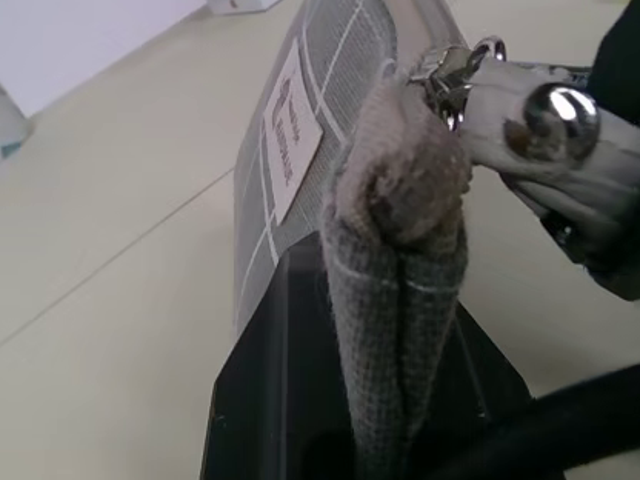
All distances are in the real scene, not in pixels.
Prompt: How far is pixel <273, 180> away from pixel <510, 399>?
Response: Roughly 8.9 cm.

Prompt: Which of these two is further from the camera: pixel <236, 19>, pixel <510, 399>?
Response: Pixel <236, 19>.

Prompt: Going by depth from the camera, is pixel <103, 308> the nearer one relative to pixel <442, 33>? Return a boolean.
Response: False

